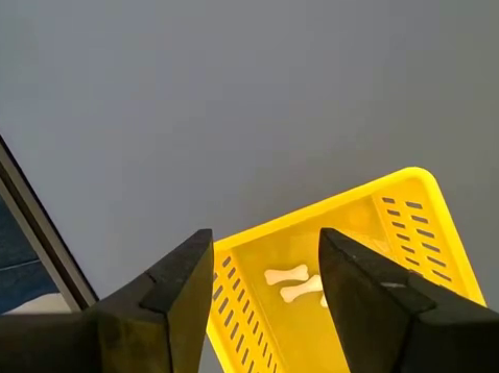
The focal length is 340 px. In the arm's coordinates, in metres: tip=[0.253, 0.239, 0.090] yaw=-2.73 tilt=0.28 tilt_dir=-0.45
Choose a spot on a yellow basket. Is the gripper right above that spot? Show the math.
Yellow basket: pixel (349, 216)
Where the gripper would land: (278, 220)
Offset right in the image ≈ 0.037 m
Offset up in the image ≈ -0.010 m
Image right, in the arm's axes = (cos(yaw), sin(yaw)) = (cos(-2.73), sin(-2.73)) = (-0.916, -0.400)
Image up, in the arm's axes = (-sin(yaw), cos(yaw)) = (0.400, -0.916)
Move = offset right × image right + offset up × image up = 0.037 × (-0.916, -0.400) + (-0.010) × (0.400, -0.916) = (-0.038, -0.006) m
New position = tip + move = (0.253, 0.239) + (-0.038, -0.006) = (0.215, 0.233) m
Length of the move = √((-0.038)² + (-0.006)²) = 0.038 m
Lined up (within 0.02 m)? 0.038 ≥ 0.02, so no
